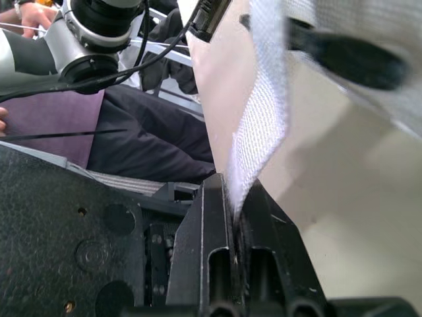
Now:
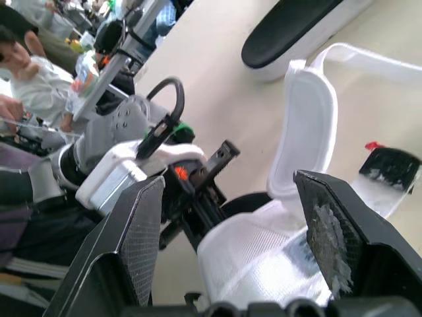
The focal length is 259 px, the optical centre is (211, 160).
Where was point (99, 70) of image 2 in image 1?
out of view
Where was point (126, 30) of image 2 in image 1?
out of view
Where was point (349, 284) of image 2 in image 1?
on the gripper
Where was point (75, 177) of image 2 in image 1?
[89, 20]
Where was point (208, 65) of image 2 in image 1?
out of view
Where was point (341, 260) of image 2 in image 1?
on the gripper
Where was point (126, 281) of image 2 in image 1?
on the gripper
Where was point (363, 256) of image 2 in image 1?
on the gripper
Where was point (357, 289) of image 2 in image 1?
on the gripper
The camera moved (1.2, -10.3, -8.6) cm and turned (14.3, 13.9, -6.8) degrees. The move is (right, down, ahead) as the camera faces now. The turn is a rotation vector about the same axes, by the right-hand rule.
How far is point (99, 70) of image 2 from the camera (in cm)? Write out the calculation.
In image 1: out of view, so can't triangulate
Depth ≈ 124.3 cm
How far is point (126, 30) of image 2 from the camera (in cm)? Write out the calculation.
In image 1: out of view, so can't triangulate
Depth ≈ 113.7 cm
